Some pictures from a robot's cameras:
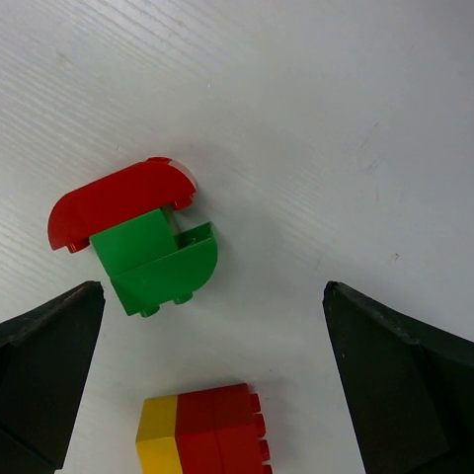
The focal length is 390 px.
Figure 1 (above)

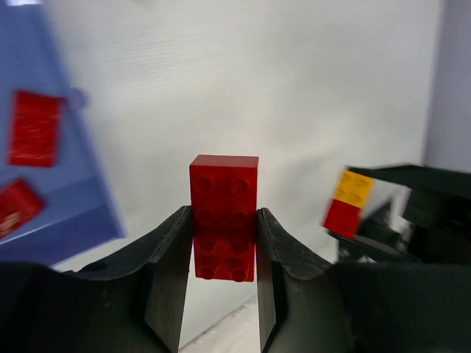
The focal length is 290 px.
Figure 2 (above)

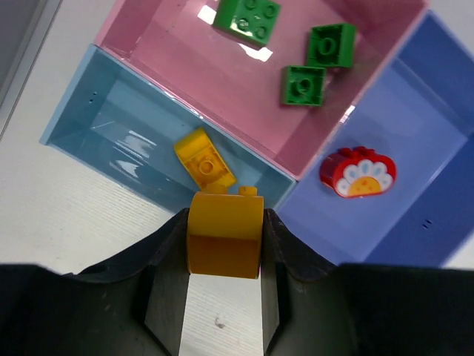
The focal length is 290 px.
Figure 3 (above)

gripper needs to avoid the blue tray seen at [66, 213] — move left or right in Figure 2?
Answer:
right
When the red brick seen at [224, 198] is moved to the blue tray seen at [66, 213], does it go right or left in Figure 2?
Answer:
left
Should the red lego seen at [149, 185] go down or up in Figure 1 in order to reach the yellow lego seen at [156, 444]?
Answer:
down
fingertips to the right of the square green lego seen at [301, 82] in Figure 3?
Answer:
no
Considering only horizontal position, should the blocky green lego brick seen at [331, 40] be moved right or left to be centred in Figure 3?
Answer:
left
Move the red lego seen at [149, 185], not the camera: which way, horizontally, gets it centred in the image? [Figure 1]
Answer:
right
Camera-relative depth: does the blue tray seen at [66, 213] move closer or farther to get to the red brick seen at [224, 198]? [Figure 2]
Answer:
closer
